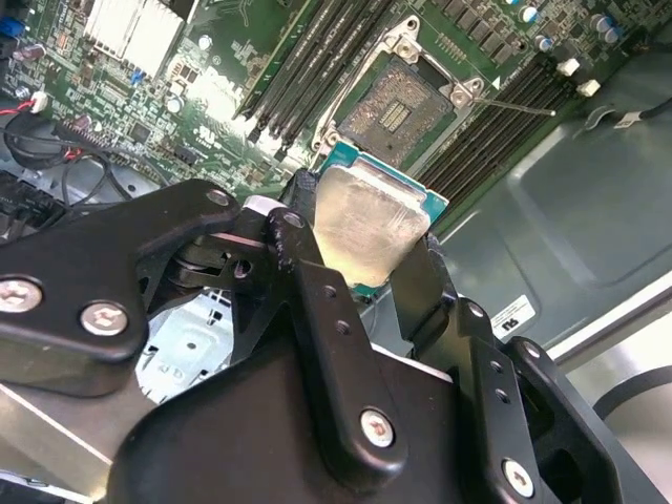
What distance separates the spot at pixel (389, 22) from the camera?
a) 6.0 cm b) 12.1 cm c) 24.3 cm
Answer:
c)
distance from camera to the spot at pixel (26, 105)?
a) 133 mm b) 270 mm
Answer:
b)
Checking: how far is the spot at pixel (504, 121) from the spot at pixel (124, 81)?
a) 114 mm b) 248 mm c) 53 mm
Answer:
b)
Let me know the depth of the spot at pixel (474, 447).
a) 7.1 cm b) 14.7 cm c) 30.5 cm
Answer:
a)
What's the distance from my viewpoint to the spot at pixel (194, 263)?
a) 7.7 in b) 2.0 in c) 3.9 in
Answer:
c)
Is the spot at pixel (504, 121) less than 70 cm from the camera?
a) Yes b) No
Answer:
a)
